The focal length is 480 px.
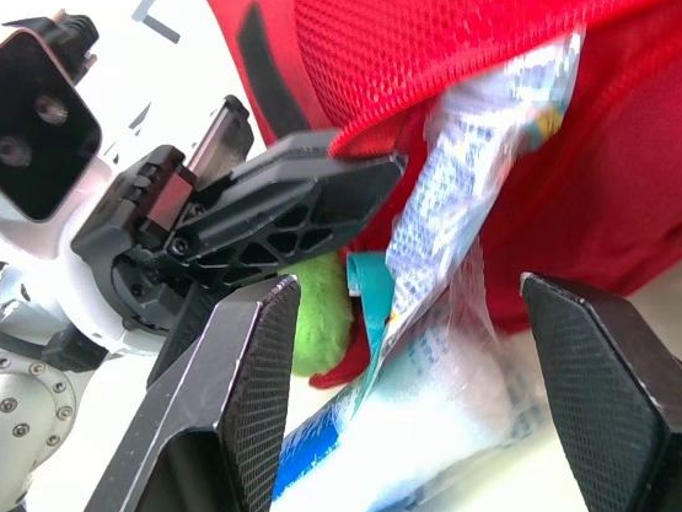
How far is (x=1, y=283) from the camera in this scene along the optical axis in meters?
0.194

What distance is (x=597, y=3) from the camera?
76mm

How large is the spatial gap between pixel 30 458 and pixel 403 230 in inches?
8.03

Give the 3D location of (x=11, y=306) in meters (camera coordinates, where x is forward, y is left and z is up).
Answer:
(0.193, 0.131, -0.020)

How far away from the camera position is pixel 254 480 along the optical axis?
6.7cm

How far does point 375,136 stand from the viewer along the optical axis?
111mm

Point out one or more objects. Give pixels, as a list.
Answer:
- clear packet [456, 228]

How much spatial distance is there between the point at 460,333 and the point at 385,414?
0.031 meters

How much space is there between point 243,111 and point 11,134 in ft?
0.269

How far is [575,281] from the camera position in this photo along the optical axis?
0.085 meters

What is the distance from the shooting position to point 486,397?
0.124 meters

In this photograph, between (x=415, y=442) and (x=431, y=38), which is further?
(x=415, y=442)

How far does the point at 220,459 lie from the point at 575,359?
0.056m

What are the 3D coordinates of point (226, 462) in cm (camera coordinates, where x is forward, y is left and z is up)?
(6.1, 1.4, -2.6)

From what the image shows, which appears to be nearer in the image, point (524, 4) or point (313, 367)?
point (524, 4)

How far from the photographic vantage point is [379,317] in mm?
127

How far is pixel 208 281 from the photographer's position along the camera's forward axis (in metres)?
0.151
